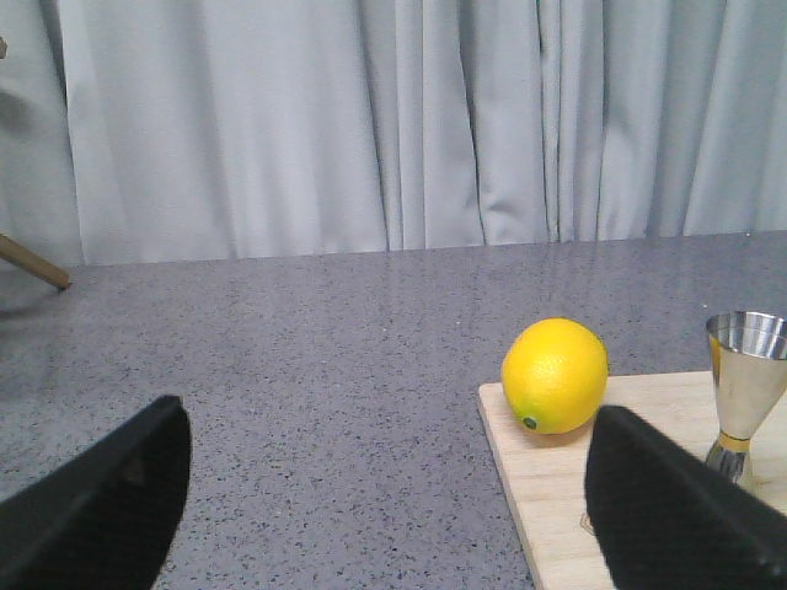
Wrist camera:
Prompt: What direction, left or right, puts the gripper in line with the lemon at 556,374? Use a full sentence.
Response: In the photo, the lemon at 556,374 is found to the right of the gripper.

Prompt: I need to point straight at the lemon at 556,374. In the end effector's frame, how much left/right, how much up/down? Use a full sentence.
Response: To line the gripper up with the lemon at 556,374 in its own frame, it should move 105 millimeters to the right and 122 millimeters down.

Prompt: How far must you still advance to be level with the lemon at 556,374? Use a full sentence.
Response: To be level with the lemon at 556,374, the gripper must still advance 235 millimeters.

